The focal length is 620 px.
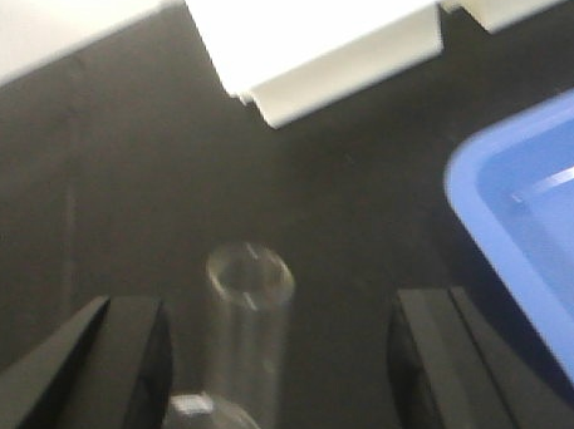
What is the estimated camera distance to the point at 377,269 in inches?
12.62

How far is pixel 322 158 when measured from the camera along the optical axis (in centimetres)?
39.0

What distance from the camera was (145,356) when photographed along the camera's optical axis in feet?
0.321

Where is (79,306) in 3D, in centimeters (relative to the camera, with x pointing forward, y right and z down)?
(38.4, -12.7, 5.7)

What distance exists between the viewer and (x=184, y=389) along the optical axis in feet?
1.040

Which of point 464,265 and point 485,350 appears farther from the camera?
point 464,265

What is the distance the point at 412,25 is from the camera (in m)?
0.390

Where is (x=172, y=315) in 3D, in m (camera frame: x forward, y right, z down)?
(0.352, -0.064, 0.057)

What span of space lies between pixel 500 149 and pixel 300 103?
0.152 meters

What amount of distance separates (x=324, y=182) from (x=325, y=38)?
8.7 centimetres

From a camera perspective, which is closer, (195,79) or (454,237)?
(454,237)

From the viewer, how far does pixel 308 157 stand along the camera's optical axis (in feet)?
1.299

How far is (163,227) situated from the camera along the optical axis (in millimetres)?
404

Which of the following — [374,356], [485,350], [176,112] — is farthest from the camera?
[176,112]

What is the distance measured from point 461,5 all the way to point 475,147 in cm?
15.6

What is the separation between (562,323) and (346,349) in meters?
0.099

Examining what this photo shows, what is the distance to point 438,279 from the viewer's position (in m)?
0.303

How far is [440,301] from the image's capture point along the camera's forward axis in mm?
110

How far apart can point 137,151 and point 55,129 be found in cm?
11.6

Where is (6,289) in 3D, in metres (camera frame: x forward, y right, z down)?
(0.423, -0.190, 0.050)

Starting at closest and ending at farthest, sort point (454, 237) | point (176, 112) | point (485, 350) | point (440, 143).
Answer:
point (485, 350)
point (454, 237)
point (440, 143)
point (176, 112)

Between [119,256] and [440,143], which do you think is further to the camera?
[119,256]

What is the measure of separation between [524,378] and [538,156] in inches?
9.38
